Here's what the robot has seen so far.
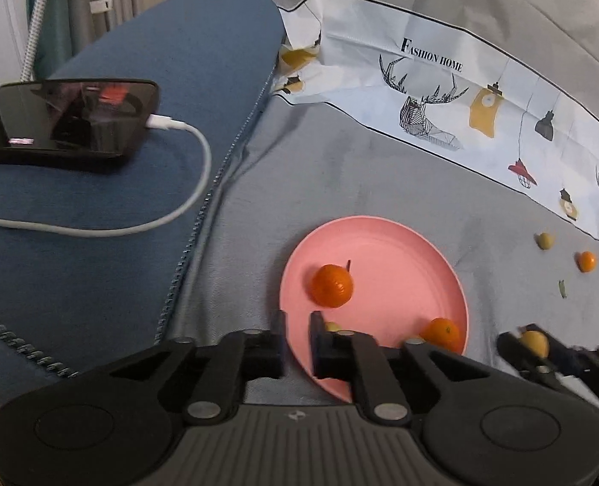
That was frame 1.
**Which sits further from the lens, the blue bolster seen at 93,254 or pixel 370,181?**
pixel 370,181

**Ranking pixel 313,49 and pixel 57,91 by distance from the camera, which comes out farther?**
pixel 313,49

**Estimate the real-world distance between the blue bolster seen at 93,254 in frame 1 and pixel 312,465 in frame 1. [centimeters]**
15.6 cm

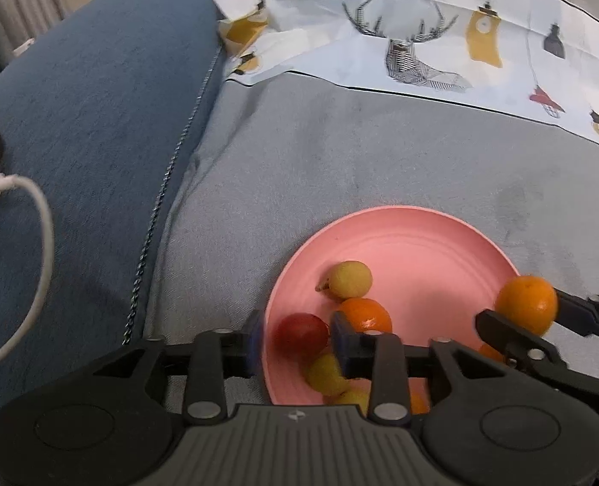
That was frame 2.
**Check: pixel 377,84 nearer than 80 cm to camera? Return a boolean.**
true

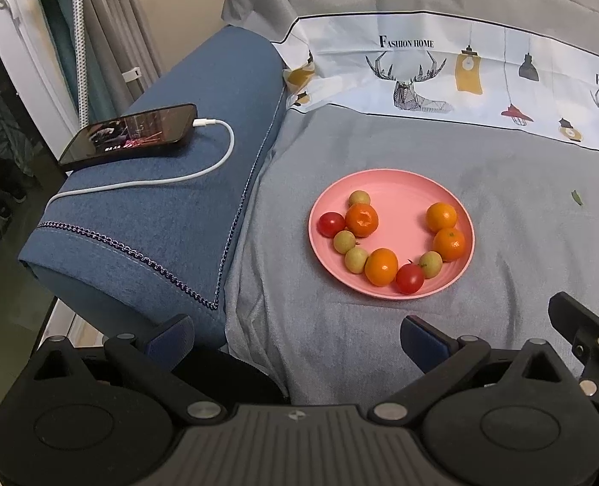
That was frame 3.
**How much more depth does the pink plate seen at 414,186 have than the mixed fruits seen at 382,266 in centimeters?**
8.7 cm

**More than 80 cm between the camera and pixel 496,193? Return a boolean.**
false

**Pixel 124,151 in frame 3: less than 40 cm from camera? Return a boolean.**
true

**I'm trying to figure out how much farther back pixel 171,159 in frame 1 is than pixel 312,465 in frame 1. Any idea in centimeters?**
15.6 cm

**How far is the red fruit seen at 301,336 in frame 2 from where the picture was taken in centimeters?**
18.5 cm

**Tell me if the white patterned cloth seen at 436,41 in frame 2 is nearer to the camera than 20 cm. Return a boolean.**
false

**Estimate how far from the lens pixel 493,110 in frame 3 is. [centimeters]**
53.2 cm

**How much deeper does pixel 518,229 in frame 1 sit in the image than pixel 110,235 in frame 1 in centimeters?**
27.3 cm

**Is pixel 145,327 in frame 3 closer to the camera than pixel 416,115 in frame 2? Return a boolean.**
true

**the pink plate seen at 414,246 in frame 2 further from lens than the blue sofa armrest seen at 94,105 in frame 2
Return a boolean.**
true

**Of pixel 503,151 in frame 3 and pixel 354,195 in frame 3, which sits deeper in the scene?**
pixel 503,151 in frame 3

